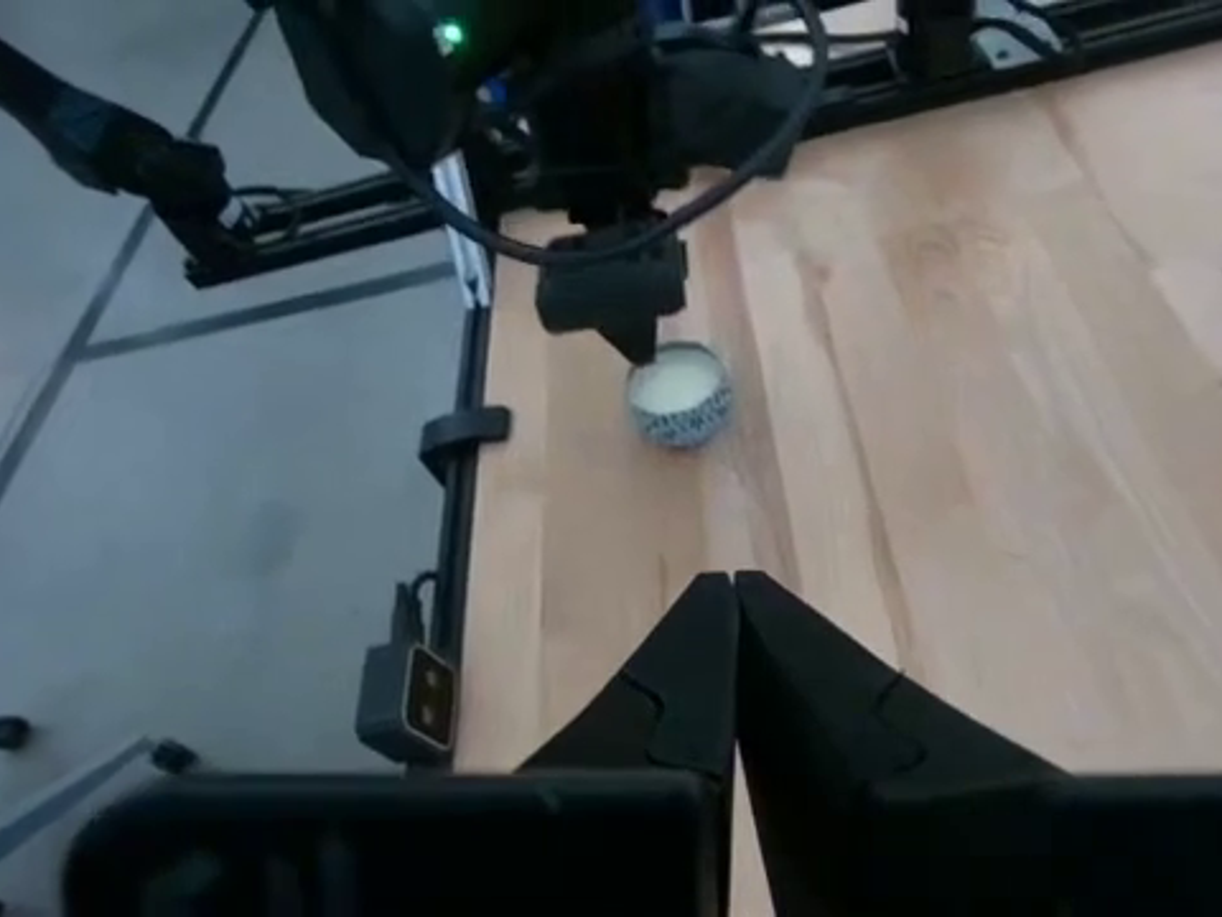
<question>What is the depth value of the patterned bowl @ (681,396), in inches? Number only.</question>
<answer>18.4</answer>
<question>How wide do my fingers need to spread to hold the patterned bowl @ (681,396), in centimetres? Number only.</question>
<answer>6.0</answer>
